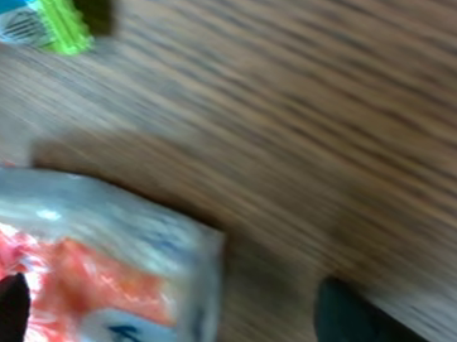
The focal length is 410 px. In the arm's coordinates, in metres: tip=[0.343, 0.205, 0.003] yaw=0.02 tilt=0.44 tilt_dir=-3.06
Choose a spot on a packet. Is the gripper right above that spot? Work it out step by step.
Packet: at (114, 256)
Going straight down, the gripper lands at: (172, 296)
Gap right in the image ≈ -0.012 m
Gap up in the image ≈ 0.011 m
Image right, in the arm's axes = (cos(yaw), sin(yaw)) = (cos(0.02), sin(0.02)) = (1.000, 0.020)
Image up, in the arm's axes = (-sin(yaw), cos(yaw)) = (-0.020, 1.000)
Move = gap right * image right + gap up * image up = -0.012 * (1.000, 0.020) + 0.011 * (-0.020, 1.000) = (-0.012, 0.011) m
New position = tip + move = (0.343, 0.205) + (-0.012, 0.011) = (0.331, 0.216) m
Distance to move = sqrt((-0.012)^2 + 0.011^2) = 0.016 m
Lined up (within 0.02 m)? 0.016 < 0.02, so yes
